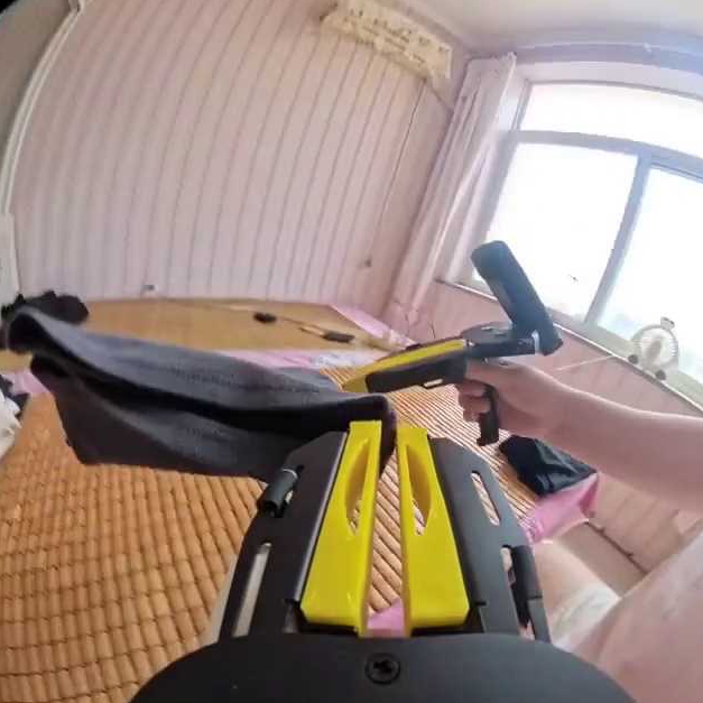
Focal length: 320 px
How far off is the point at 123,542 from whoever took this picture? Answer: Its depth is about 0.444 metres.
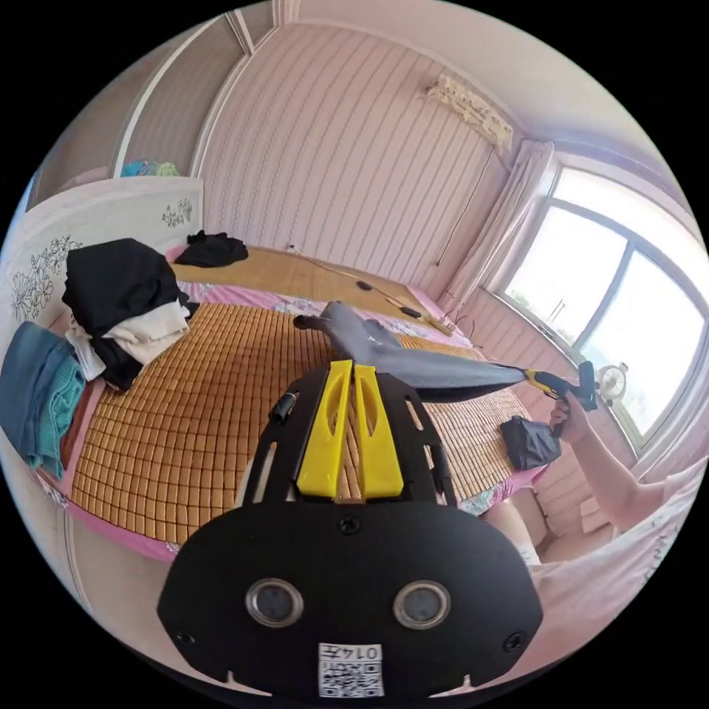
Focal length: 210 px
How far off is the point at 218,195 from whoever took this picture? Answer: Its depth is about 1.520 metres.
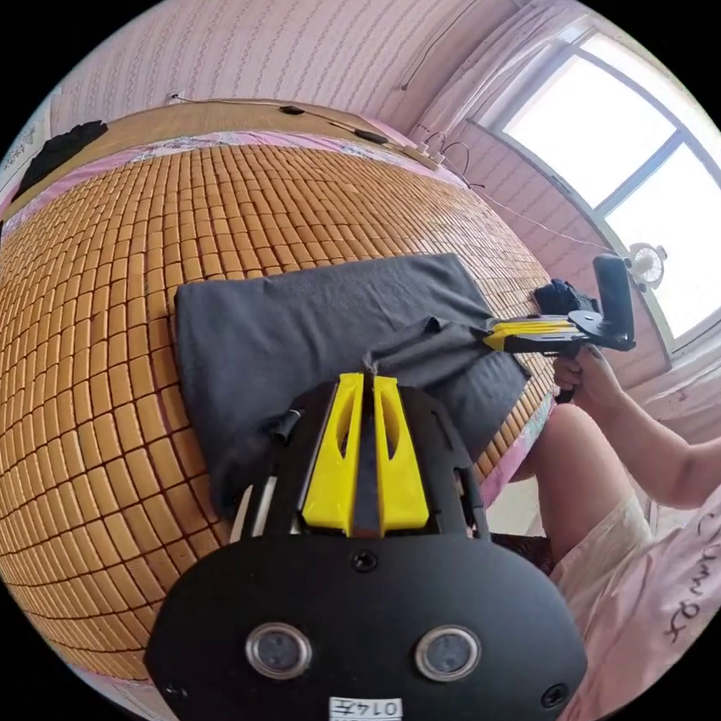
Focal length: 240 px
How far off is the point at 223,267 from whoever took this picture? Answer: Its depth is about 0.314 metres.
